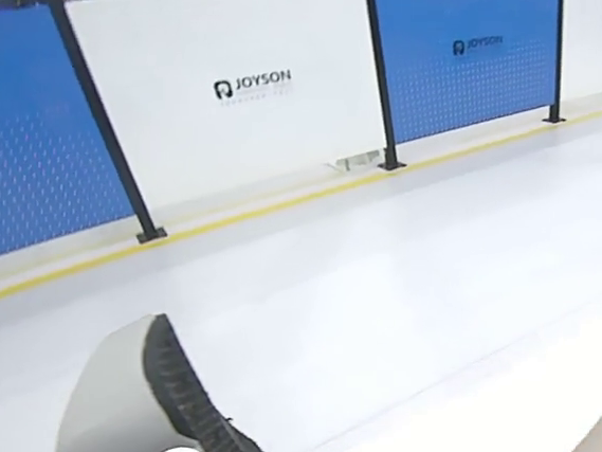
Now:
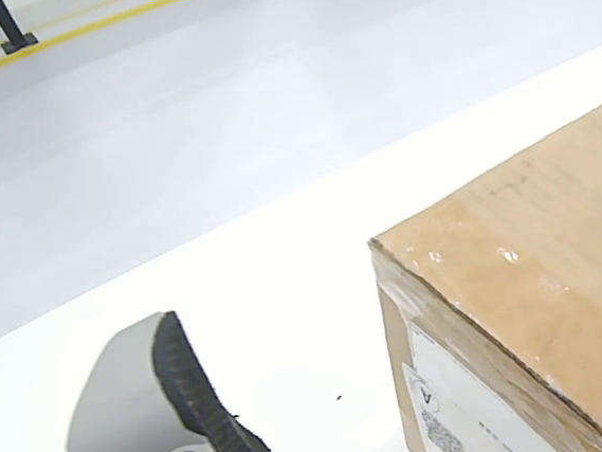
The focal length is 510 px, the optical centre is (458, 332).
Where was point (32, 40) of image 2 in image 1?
[162, 233]
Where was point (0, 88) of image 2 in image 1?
[132, 270]
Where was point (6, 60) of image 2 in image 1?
[139, 248]
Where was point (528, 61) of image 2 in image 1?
[578, 262]
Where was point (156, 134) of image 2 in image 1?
[255, 318]
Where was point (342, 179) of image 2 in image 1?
[433, 418]
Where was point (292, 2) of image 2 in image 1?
[377, 210]
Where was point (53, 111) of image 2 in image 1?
[172, 293]
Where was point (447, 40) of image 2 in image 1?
[506, 243]
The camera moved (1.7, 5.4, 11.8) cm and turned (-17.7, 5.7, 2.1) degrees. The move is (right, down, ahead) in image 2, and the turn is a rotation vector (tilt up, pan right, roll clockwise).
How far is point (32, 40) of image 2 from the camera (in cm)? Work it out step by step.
Match in image 1: (162, 233)
Lens distortion: too large to triangulate
Depth ≈ 201.3 cm
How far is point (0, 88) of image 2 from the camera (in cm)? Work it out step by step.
Match in image 1: (132, 270)
Lens distortion: too large to triangulate
Depth ≈ 183.5 cm
